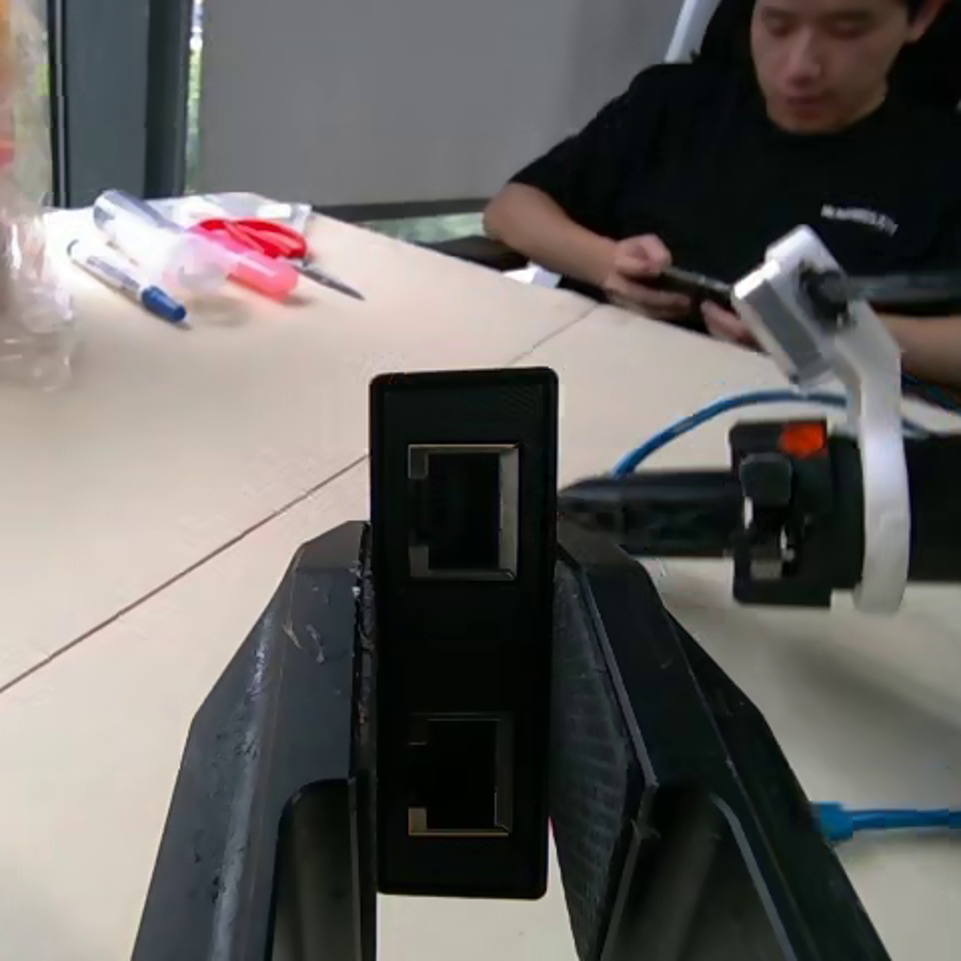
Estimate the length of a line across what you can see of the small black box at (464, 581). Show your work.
Actual size ≈ 5.5 cm
Opposite edges: (464, 371), (464, 895)
Size in the image = 895 − 371 = 524 px
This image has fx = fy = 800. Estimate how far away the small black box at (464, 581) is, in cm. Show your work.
Distance from the camera = focal length × actual size / size in the image = 800 × 5.5 / 524 = 8.4 cm
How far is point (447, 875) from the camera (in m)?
0.082
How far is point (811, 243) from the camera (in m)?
0.254
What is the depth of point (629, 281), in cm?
86.6
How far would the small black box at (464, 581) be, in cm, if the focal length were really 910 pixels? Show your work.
Distance from the camera = focal length × actual size / size in the image = 910 × 5.5 / 524 = 9.6 cm
